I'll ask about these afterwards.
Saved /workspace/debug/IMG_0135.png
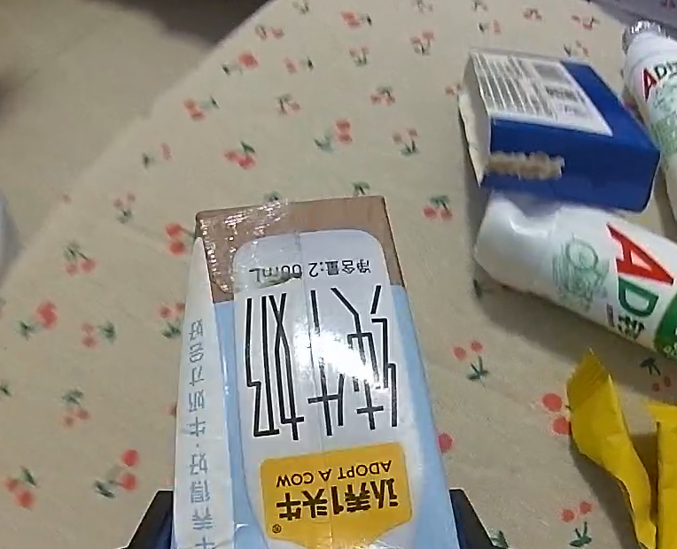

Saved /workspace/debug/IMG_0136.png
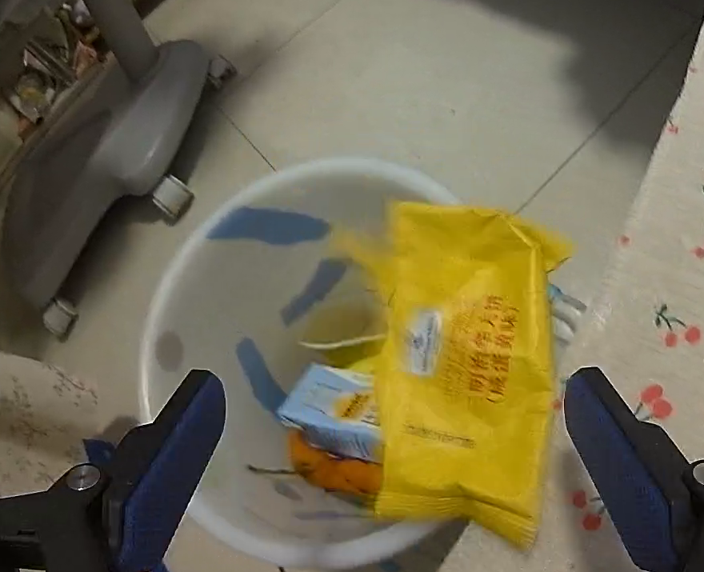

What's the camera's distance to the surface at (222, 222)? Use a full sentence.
The camera's distance to the surface at (222, 222) comes out to 0.249 meters.
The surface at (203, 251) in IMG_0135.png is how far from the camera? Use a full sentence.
The depth of the surface at (203, 251) in IMG_0135.png is 0.124 meters.
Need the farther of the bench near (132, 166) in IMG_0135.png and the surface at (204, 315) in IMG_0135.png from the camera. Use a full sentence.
Of the bench near (132, 166) in IMG_0135.png and the surface at (204, 315) in IMG_0135.png, the camera is farther from the bench near (132, 166) in IMG_0135.png.
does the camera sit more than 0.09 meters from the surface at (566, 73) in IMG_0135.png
Yes.
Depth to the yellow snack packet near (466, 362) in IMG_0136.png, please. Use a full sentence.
The range from the camera to the yellow snack packet near (466, 362) in IMG_0136.png is 0.161 meters.
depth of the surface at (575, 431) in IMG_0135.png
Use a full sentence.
The camera depth at the surface at (575, 431) in IMG_0135.png is 0.151 meters.
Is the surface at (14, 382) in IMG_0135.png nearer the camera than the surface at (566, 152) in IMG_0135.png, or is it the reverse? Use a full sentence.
Measured from the camera, the closer of the surface at (14, 382) in IMG_0135.png and the surface at (566, 152) in IMG_0135.png is the surface at (566, 152) in IMG_0135.png.
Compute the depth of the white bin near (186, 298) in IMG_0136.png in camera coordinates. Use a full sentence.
The camera depth at the white bin near (186, 298) in IMG_0136.png is 0.253 meters.
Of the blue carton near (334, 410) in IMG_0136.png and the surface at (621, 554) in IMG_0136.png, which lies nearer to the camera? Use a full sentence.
Measured from the camera, the closer of the blue carton near (334, 410) in IMG_0136.png and the surface at (621, 554) in IMG_0136.png is the surface at (621, 554) in IMG_0136.png.
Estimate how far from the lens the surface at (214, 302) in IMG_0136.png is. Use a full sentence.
Looking through the camera, the surface at (214, 302) in IMG_0136.png is about 0.270 meters away.
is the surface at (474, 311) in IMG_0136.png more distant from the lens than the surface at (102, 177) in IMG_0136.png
No.
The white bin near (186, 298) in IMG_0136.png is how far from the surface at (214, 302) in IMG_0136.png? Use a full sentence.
Measured point to point, the surface at (214, 302) in IMG_0136.png and the white bin near (186, 298) in IMG_0136.png are 0.020 meters apart.
